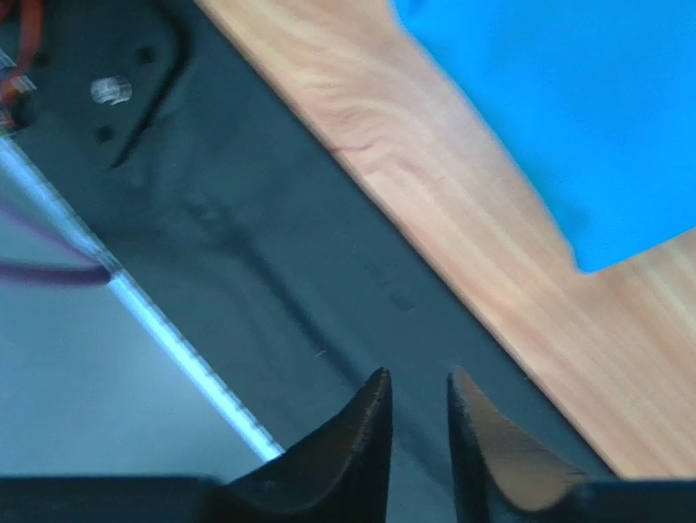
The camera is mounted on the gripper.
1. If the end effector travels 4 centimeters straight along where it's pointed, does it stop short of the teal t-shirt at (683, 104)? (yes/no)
yes
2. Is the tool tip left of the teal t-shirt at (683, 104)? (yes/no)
yes
